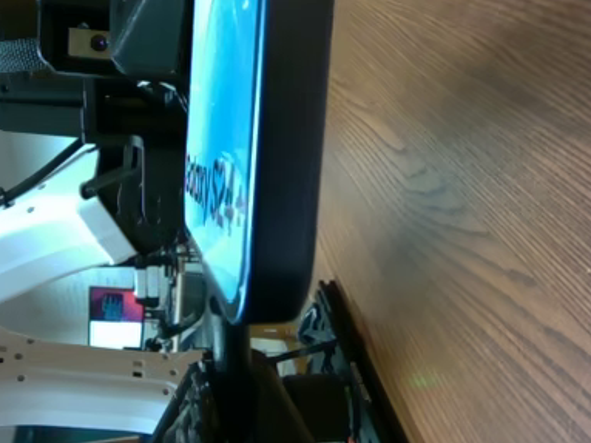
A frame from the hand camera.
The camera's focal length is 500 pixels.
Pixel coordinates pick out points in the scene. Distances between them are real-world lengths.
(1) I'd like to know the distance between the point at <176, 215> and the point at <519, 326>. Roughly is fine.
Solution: 22 centimetres.
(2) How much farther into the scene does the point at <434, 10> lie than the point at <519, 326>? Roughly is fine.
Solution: 9 centimetres.
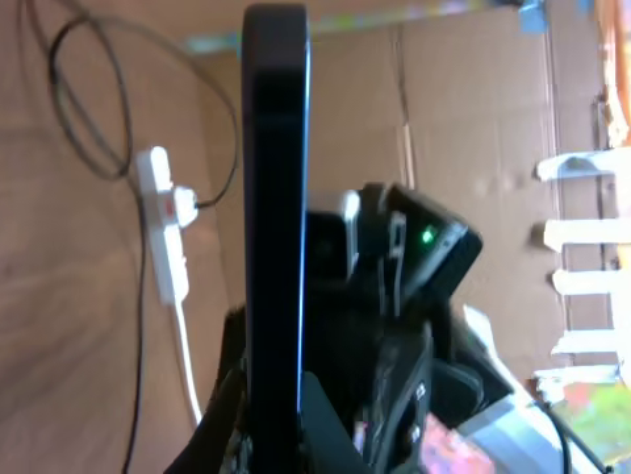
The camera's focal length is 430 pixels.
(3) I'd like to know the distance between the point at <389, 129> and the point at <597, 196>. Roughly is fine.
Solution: 46 centimetres.
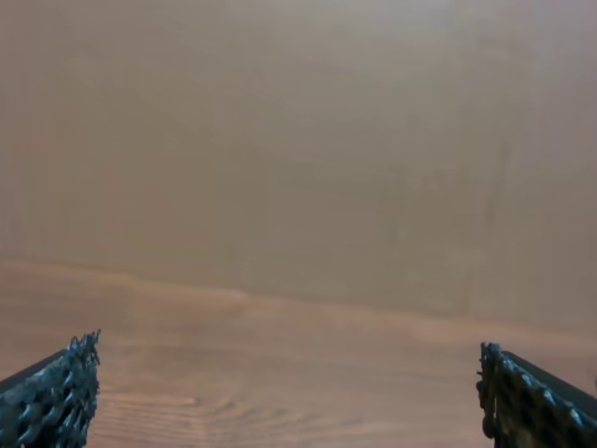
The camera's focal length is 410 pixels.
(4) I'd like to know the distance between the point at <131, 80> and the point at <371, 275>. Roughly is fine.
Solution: 49 centimetres.
